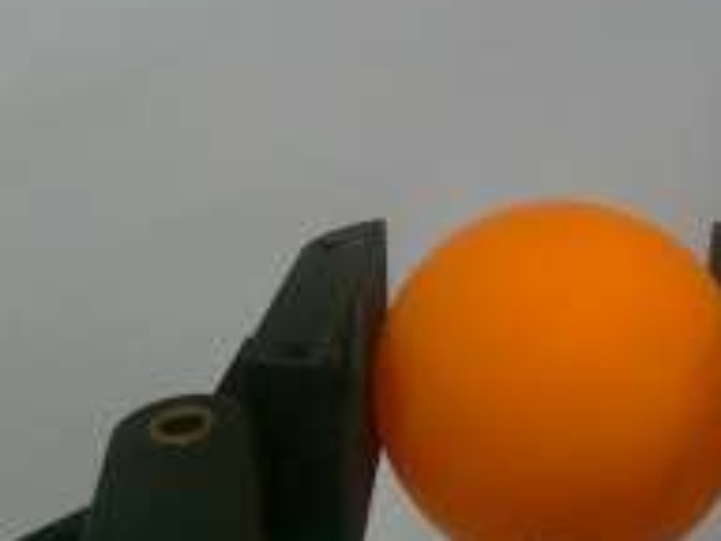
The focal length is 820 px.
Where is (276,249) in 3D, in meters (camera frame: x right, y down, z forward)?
(-0.022, -0.005, 0.226)

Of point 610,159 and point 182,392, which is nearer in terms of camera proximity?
point 182,392

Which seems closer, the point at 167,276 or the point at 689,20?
the point at 167,276

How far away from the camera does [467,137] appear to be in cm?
25.1

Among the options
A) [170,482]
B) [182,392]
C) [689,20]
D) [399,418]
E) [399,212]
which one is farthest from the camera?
[689,20]

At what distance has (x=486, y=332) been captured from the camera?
0.082 metres

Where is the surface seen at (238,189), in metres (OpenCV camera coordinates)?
(-0.033, -0.022, 0.234)

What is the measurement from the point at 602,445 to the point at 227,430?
0.035 metres

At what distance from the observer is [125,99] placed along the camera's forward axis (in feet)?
0.801

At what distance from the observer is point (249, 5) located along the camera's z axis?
0.266 meters

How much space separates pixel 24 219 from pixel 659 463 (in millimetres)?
189

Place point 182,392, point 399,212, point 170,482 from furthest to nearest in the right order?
1. point 399,212
2. point 182,392
3. point 170,482

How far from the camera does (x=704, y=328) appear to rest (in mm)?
81

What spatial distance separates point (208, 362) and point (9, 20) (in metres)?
0.124

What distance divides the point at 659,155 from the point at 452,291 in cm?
19.4

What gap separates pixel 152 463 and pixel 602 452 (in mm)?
41

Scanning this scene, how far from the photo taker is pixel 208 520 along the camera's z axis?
62 millimetres

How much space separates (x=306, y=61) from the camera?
0.258 metres

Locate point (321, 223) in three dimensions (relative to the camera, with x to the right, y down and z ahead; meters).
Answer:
(-0.010, -0.013, 0.231)

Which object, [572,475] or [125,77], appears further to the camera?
[125,77]

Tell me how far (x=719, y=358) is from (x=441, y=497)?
32mm

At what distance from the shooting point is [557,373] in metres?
0.077

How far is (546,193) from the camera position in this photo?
0.799ft
